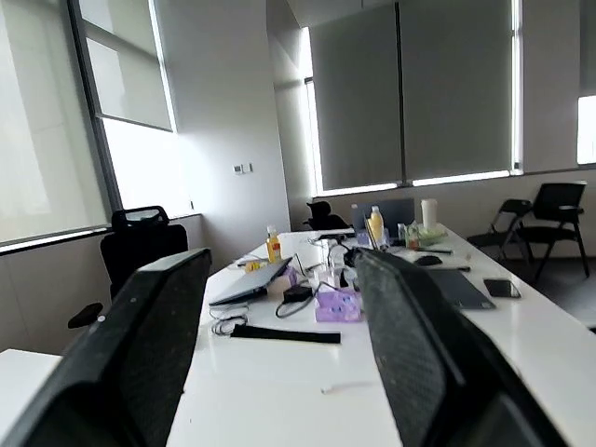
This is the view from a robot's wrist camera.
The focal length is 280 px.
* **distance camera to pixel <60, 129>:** 1715 millimetres
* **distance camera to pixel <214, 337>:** 745 millimetres
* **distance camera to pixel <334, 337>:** 673 millimetres
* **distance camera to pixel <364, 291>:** 94 millimetres
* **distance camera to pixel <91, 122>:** 1904 millimetres
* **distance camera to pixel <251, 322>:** 794 millimetres
